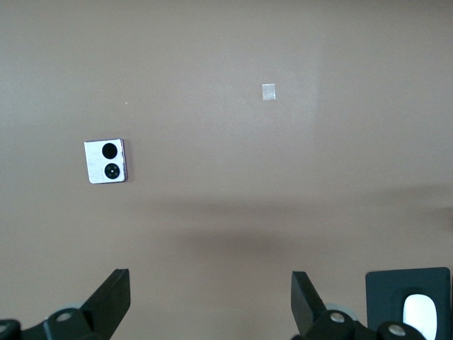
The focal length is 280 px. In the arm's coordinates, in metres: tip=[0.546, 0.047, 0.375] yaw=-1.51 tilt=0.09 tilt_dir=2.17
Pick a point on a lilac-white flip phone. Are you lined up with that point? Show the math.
Lilac-white flip phone: pixel (107, 161)
Where the gripper would land: (238, 179)
Error right in the picture ≈ -0.257 m
Error up in the picture ≈ 0.039 m
Picture right, in the arm's axes = (cos(yaw), sin(yaw)) = (cos(-1.51), sin(-1.51)) = (0.061, -0.998)
Picture up, in the arm's axes = (-sin(yaw), cos(yaw)) = (0.998, 0.061)
Move = error right × picture right + error up × picture up = -0.257 × (0.061, -0.998) + 0.039 × (0.998, 0.061) = (0.023, 0.259) m
Target = tip + move = (0.546, 0.047) + (0.023, 0.259) = (0.569, 0.306) m
Distance to move = √(0.023² + 0.259²) = 0.260 m
Lined up (within 0.02 m)? 0.260 ≥ 0.02, so no
